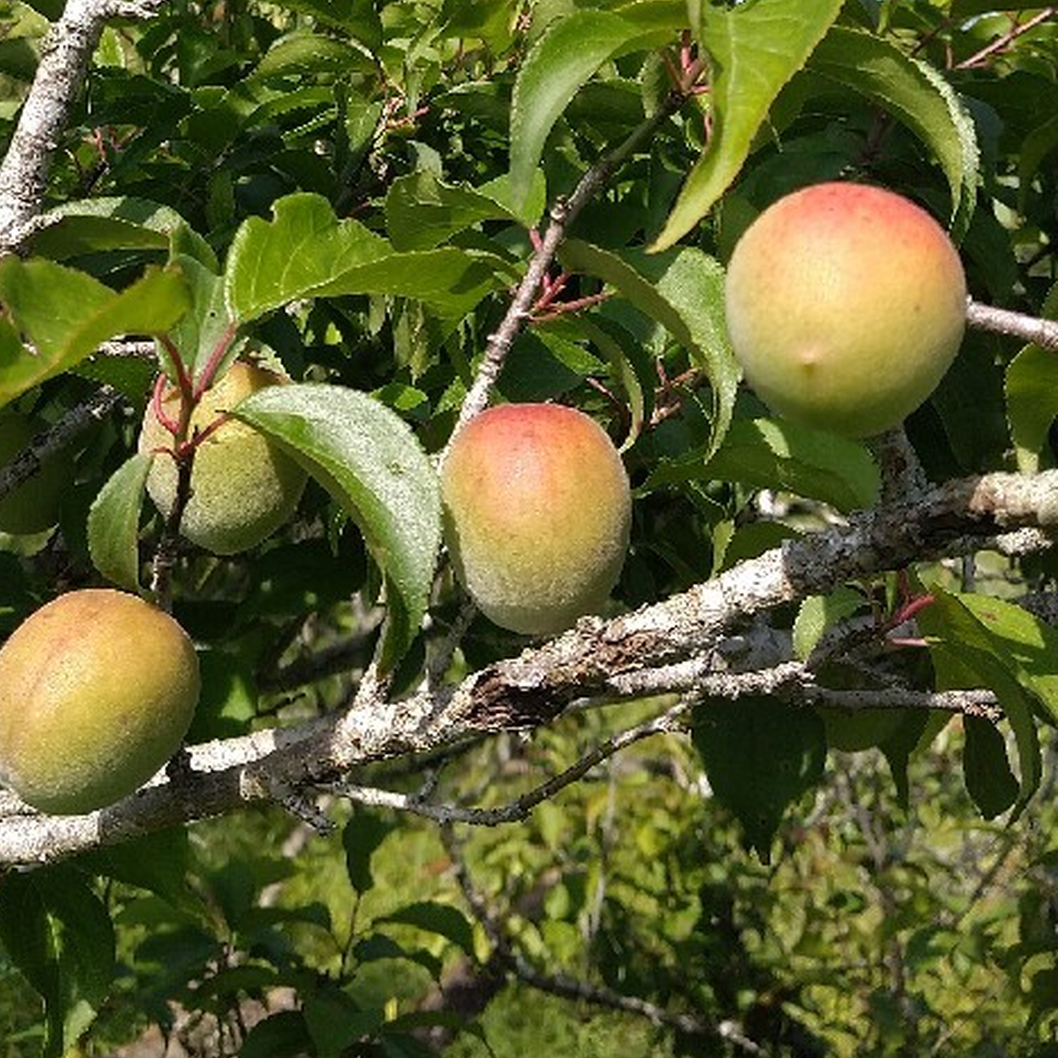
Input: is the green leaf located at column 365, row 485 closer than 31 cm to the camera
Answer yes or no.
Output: no
